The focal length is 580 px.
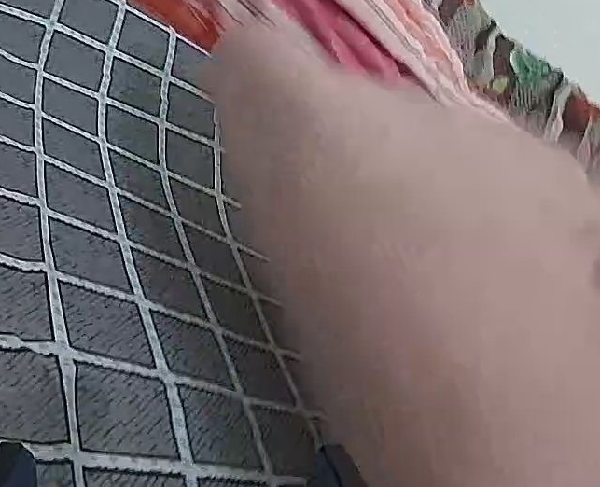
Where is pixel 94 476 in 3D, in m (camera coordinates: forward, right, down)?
(0.150, -0.059, 0.069)

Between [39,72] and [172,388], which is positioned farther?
[39,72]

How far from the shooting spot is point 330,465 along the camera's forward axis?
4.23 inches

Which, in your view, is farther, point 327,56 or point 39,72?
point 327,56

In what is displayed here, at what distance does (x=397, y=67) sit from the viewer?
523mm

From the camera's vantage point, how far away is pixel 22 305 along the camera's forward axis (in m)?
0.174

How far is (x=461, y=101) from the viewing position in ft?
1.912

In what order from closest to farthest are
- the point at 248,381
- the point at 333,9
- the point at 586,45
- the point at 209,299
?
the point at 248,381, the point at 209,299, the point at 333,9, the point at 586,45

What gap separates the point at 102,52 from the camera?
0.330m

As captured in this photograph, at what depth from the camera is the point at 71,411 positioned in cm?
15.9

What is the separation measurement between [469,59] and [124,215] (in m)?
0.580

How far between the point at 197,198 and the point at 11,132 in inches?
4.89

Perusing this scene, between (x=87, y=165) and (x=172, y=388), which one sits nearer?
(x=172, y=388)

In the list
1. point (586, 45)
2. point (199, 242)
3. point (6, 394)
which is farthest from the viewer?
point (586, 45)

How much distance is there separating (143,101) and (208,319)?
0.161m

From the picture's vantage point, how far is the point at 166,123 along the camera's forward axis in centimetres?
35.1

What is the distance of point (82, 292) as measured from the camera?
20.4 cm

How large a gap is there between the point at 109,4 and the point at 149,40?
0.037 m

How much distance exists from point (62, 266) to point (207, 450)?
0.293ft

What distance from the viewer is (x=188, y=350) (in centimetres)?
22.8

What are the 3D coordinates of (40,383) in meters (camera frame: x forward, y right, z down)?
(0.157, -0.078, 0.043)

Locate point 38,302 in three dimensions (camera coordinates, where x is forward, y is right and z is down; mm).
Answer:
(181, -89, 20)

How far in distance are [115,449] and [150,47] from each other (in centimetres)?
28.0
